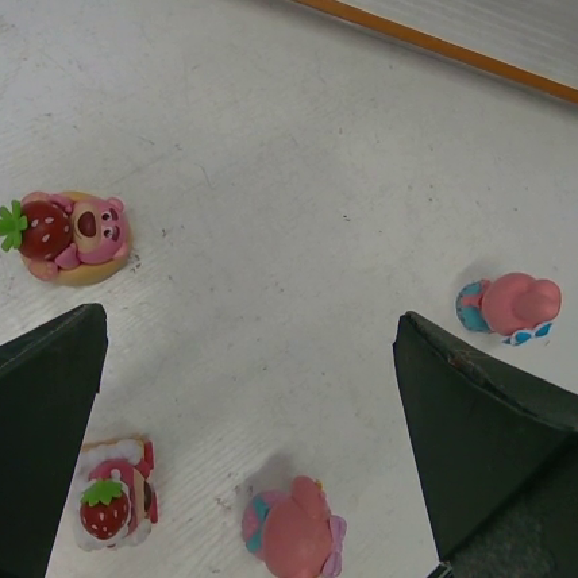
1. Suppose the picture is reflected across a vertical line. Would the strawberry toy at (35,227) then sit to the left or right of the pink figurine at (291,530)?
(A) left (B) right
B
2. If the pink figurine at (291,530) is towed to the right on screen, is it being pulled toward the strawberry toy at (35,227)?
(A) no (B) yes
A
